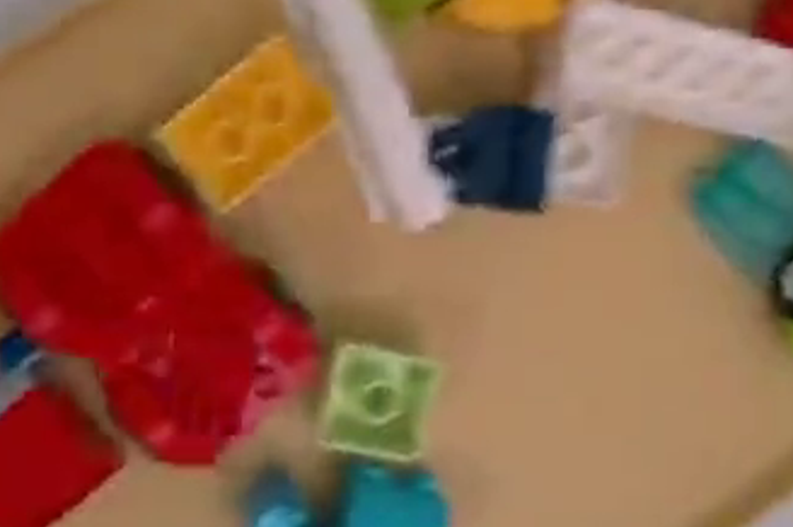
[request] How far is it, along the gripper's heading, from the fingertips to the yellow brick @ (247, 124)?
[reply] 18.6 cm
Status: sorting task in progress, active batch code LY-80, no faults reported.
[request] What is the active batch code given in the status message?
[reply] The active batch code is LY-80.
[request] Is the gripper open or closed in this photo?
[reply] The gripper's state cannot be determined, as no fingers or jaws are clearly visible in the photo.
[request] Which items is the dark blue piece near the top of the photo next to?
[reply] The dark blue piece is next to white toy pieces.
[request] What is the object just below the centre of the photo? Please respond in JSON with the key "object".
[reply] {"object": "light green toy brick"}
